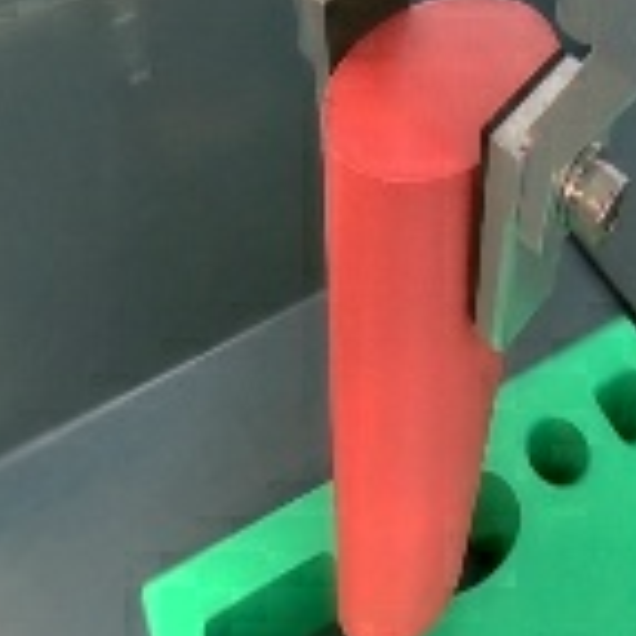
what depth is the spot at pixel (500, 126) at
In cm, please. 11.3 centimetres.
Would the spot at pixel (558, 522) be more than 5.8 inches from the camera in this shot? Yep.
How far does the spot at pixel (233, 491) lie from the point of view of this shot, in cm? 34.0 centimetres.
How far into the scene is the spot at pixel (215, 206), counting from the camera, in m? 0.361 metres.
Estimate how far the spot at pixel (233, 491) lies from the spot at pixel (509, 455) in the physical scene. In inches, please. 5.3 inches.
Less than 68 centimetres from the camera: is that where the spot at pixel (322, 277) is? Yep.
